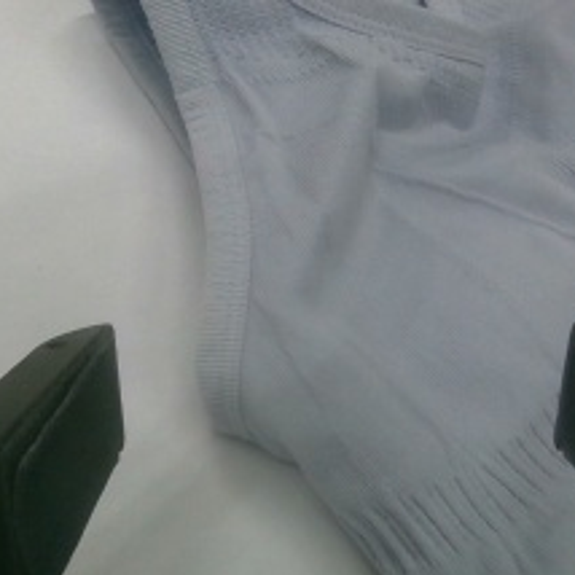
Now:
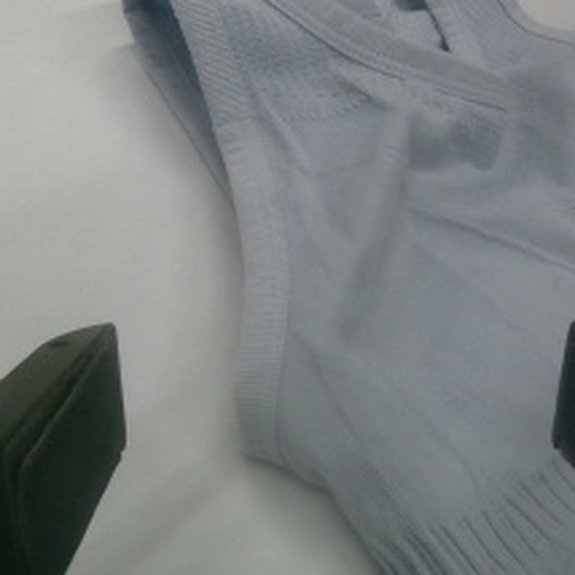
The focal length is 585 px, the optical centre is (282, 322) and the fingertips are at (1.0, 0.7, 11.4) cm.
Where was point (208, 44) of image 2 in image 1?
[163, 6]
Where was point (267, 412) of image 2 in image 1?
[231, 385]
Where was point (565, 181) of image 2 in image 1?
[546, 138]
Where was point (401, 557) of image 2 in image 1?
[371, 528]
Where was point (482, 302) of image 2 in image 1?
[459, 265]
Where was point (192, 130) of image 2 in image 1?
[156, 100]
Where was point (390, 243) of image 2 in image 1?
[360, 206]
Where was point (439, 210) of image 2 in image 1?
[412, 172]
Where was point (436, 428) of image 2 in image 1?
[409, 396]
